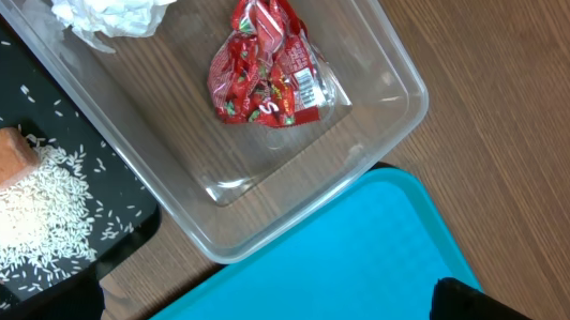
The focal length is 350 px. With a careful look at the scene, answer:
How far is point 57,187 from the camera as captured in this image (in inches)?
11.13

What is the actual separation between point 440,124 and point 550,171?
0.481 feet

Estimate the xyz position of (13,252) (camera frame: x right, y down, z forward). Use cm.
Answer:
(-23.2, 7.9, 28.1)

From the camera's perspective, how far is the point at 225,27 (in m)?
0.302

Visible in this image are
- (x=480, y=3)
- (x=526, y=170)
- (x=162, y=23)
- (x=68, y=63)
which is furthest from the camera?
(x=526, y=170)

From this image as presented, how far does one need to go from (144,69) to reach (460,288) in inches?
11.15

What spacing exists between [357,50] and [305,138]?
3.59 inches

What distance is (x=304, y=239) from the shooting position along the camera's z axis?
335mm

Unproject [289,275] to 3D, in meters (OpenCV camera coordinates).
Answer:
(0.004, 0.112, 0.336)

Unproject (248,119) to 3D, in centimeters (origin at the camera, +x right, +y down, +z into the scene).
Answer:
(-3.1, -3.4, 29.2)

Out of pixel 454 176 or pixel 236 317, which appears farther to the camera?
pixel 454 176

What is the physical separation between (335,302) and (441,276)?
0.119m

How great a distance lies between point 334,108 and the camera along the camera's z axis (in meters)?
0.330

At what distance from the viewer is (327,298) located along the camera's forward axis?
0.347 m

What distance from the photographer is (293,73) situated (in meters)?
0.298

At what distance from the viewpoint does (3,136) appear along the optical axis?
253mm

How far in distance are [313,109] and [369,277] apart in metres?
0.181

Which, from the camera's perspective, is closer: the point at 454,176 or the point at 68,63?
the point at 68,63

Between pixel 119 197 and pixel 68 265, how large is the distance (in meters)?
0.076

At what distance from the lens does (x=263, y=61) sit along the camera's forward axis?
0.283m

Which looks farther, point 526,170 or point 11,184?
point 526,170

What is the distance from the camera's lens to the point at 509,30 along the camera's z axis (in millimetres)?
362

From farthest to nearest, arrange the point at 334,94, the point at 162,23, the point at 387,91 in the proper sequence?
the point at 334,94, the point at 162,23, the point at 387,91
